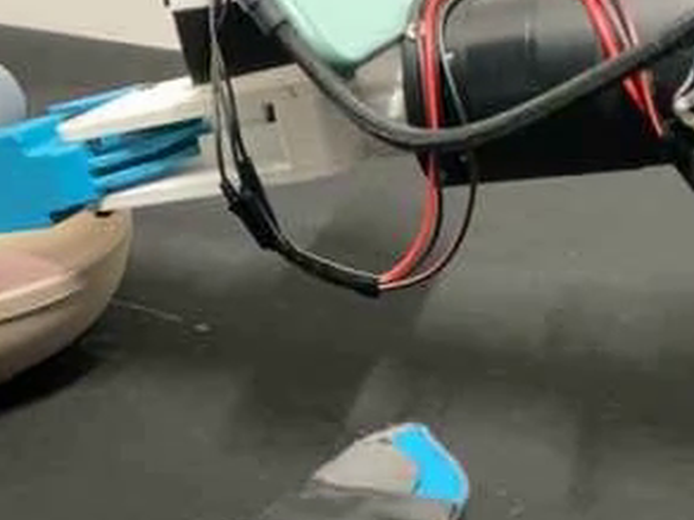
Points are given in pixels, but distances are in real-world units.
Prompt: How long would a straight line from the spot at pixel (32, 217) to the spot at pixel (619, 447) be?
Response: 20.5 cm

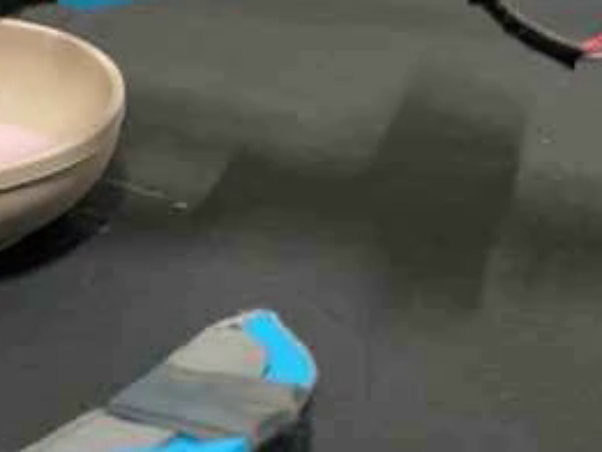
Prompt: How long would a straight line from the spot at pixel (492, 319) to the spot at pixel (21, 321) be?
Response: 16.2 cm

